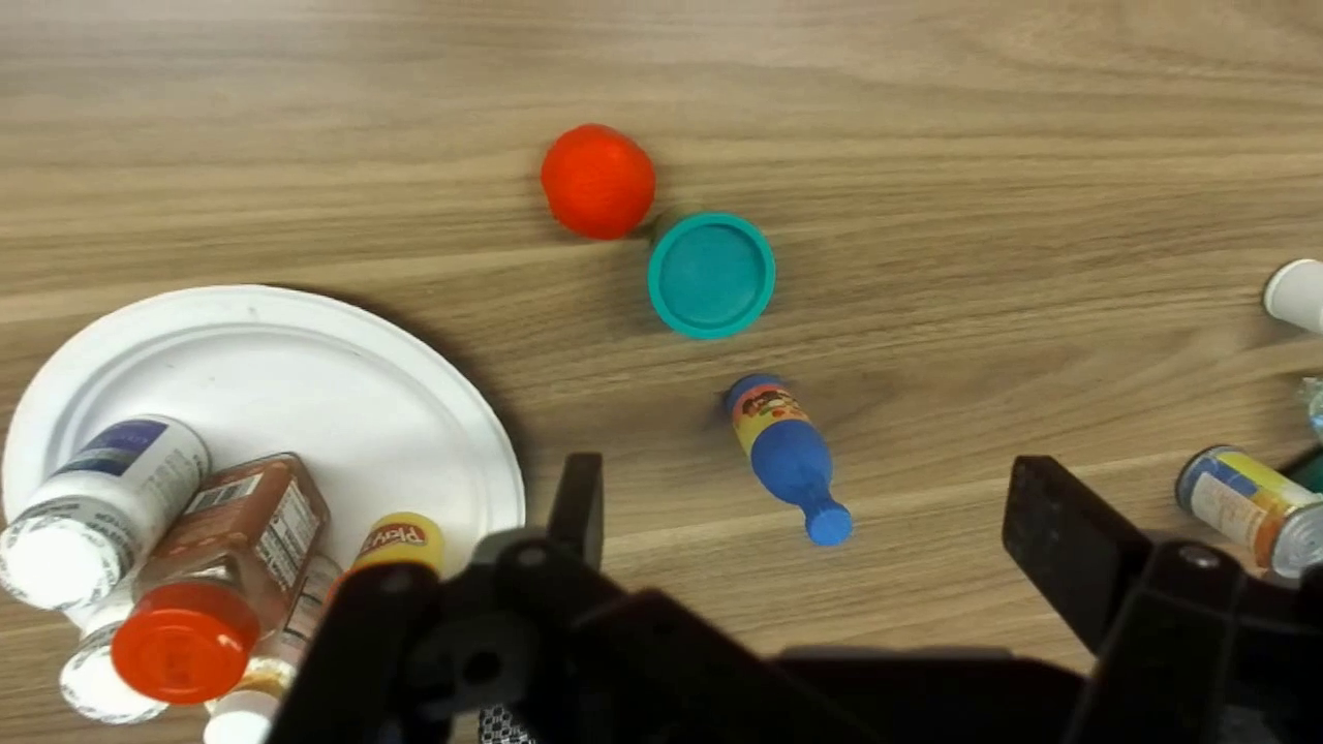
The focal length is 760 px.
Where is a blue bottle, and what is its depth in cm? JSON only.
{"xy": [786, 451], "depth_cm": 31.3}
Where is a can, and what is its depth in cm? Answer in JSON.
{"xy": [1250, 509], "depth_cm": 38.7}
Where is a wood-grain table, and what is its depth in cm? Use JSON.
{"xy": [589, 386], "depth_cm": 36.6}
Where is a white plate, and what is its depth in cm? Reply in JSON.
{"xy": [341, 373], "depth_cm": 34.1}
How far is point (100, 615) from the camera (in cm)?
30.1
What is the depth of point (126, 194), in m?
0.304
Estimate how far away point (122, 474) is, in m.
0.292
